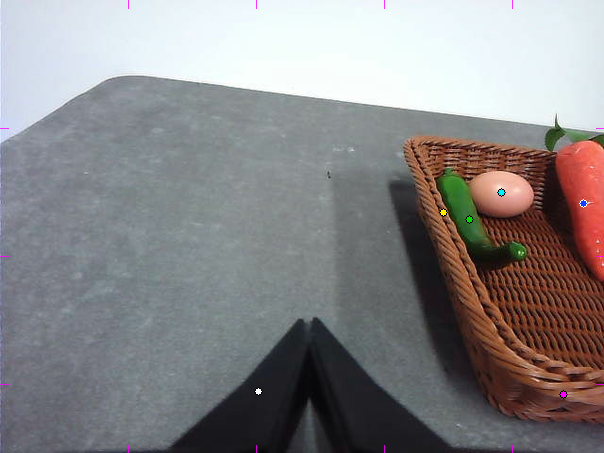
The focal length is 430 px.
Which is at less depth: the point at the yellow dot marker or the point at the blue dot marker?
The point at the yellow dot marker
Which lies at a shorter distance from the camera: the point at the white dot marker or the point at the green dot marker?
The point at the white dot marker
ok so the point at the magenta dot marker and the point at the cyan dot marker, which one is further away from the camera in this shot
The point at the cyan dot marker
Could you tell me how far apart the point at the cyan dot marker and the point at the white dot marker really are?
Around 363 millimeters
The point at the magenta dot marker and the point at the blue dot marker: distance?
Around 242 millimeters
